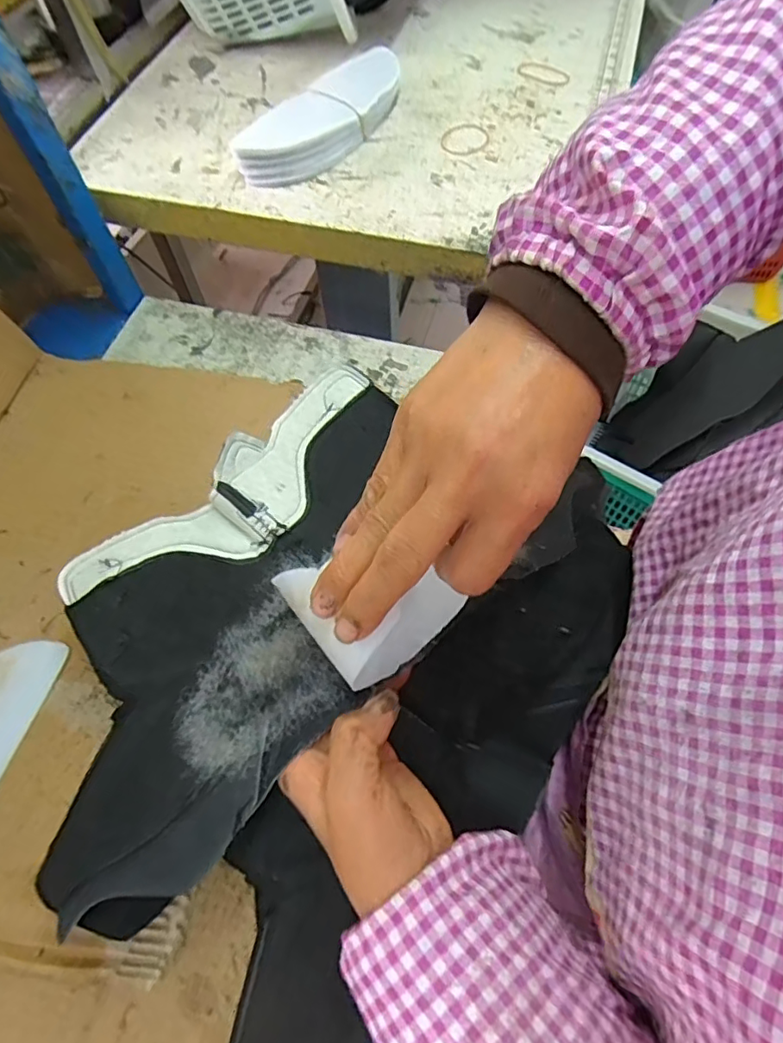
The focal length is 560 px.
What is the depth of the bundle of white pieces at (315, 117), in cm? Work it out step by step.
Opposite edges: (243, 177), (400, 73)
Actual size ≈ 18.8 cm
Apparent size = sqrt((400 - 243)^2 + (177 - 73)^2) = 188 px
Depth = focal length * actual size / apparent size = 560 * 18.8 / 188 = 56.0 cm
